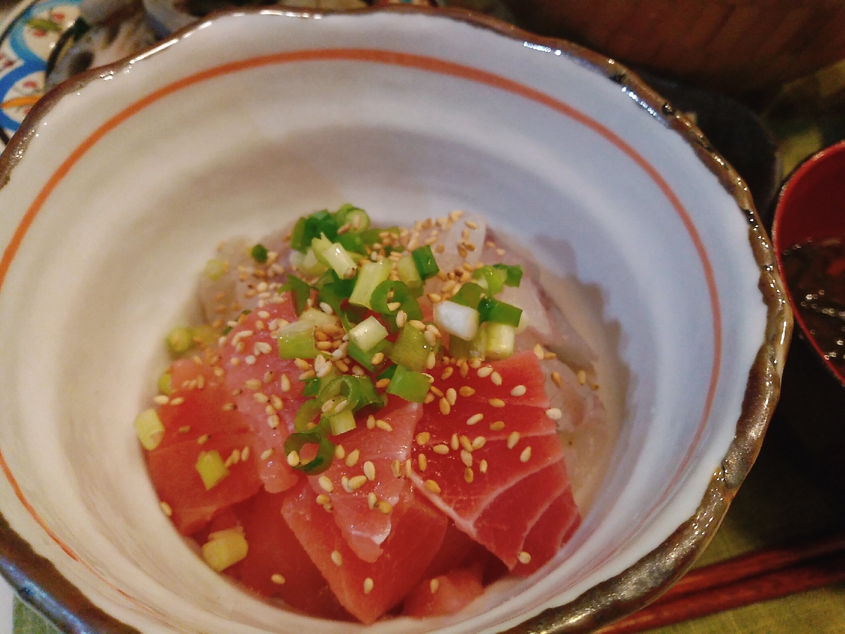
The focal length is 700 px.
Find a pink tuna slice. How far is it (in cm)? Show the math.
Pixel: (508, 472)
Edge pixels: (471, 369), (531, 569)
Size in pixels = √((531 − 471)² + (569 − 369)²) = 209 px
Real size ≈ 3.7 cm
Distance = focal length × real size / size in pixels = 700 × 3.7 / 209 = 12.4 cm
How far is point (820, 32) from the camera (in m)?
0.168
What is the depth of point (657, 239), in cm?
13.6
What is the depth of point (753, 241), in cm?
11.7
